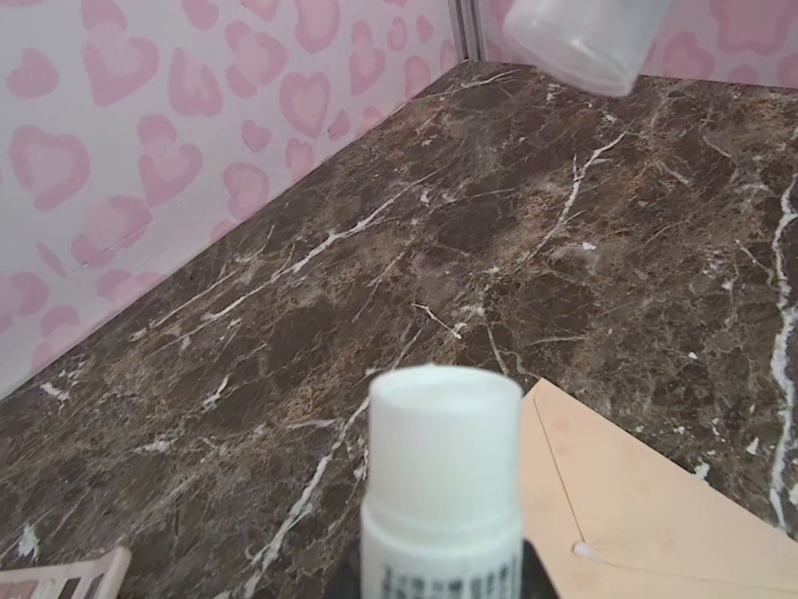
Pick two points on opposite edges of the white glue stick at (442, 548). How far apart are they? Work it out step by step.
Actual size ≈ 2.3 cm
Opposite edges: (361, 548), (521, 548)
Size in pixels = 521 - 361 = 160 px
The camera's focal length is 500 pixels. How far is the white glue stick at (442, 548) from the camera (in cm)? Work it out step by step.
Depth = focal length * actual size / size in pixels = 500 * 2.3 / 160 = 7.2 cm
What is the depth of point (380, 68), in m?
0.67
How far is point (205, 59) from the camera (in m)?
0.51
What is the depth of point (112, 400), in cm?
38.9
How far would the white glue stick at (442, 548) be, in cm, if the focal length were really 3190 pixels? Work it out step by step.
Depth = focal length * actual size / size in pixels = 3190 * 2.3 / 160 = 45.9 cm
